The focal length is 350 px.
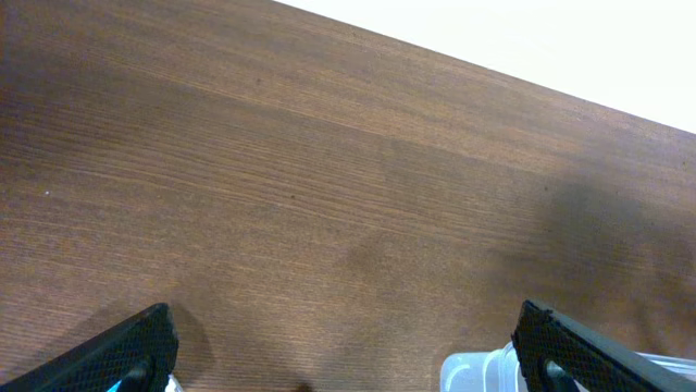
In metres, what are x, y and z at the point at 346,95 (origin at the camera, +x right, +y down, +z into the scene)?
(-0.003, -0.111, 0.388)

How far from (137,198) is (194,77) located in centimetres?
13.3

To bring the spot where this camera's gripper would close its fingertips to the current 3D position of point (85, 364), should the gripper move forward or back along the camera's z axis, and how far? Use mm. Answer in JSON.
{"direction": "back", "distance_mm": 31}

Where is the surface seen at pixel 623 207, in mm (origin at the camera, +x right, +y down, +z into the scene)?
(348, 13, 443)

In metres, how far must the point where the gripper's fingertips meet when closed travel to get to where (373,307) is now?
0.220

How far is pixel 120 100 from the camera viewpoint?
31.4cm

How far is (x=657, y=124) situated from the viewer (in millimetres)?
534

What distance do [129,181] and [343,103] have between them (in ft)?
0.709

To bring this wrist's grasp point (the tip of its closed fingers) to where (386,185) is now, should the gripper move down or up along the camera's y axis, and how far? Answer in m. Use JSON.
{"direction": "up", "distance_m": 0.045}

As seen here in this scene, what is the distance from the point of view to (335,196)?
33.6 centimetres

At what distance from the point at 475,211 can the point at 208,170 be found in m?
0.270

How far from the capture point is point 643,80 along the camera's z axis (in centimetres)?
46.9

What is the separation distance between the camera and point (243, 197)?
0.311 m

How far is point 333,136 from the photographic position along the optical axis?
0.362 metres

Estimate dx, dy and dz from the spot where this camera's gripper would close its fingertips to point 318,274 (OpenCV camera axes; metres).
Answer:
(-0.026, 0.033, 0.207)

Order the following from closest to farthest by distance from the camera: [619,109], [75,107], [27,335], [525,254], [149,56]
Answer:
[27,335], [75,107], [149,56], [525,254], [619,109]

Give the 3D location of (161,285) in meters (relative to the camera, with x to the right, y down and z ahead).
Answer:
(-0.142, 0.067, 0.266)

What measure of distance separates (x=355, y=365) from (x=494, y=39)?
15.86 inches

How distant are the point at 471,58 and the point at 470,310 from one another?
0.322 meters

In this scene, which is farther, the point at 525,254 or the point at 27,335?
the point at 525,254

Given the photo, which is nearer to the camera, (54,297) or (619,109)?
(54,297)

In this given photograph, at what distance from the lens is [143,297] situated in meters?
0.260

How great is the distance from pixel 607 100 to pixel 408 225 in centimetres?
39.3

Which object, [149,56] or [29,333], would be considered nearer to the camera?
[29,333]

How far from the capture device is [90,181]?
0.921 feet

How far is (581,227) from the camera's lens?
40.9 centimetres

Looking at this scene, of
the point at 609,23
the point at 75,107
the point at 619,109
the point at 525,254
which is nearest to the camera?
the point at 75,107
